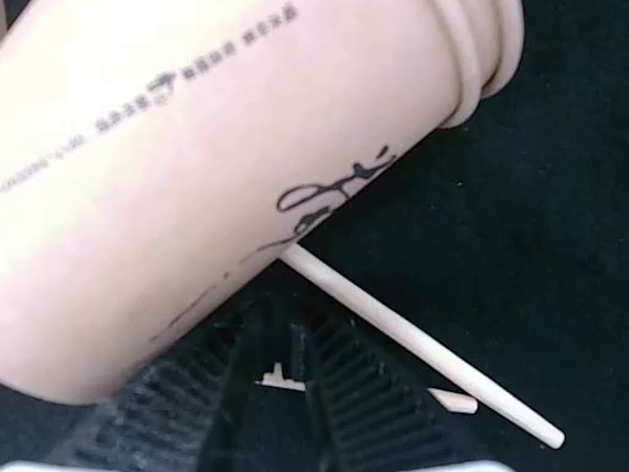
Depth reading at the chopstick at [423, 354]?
13.6 centimetres

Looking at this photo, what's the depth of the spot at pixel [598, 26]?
13.9 centimetres

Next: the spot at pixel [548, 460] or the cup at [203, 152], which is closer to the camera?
The cup at [203, 152]

